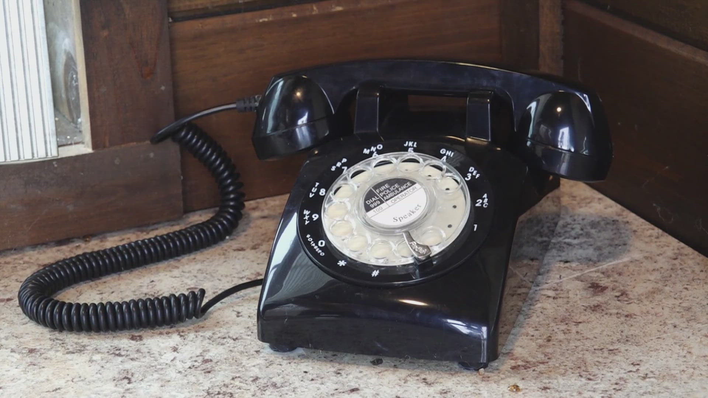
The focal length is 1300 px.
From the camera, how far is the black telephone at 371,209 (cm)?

78.1 cm

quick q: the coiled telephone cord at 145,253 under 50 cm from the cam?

no

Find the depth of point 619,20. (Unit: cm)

92.5 cm

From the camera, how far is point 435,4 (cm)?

96.5 cm

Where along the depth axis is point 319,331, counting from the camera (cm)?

75.3 cm

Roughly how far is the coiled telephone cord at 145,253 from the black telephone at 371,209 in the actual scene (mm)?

183 mm

